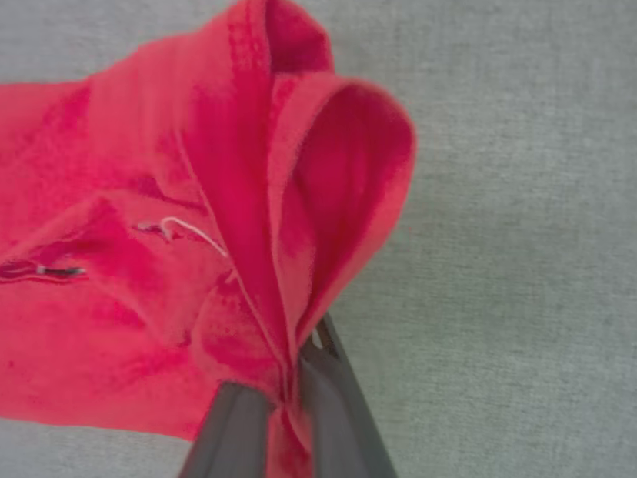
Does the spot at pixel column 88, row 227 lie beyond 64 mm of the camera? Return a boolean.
True
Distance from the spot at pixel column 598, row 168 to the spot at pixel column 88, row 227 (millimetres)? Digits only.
194
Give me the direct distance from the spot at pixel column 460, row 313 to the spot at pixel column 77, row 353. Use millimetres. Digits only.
162
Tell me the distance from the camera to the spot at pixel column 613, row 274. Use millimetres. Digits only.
142
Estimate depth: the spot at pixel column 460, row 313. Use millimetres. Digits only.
146
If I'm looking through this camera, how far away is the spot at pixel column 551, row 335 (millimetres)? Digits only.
143
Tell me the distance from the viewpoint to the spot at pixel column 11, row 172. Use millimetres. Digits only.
151
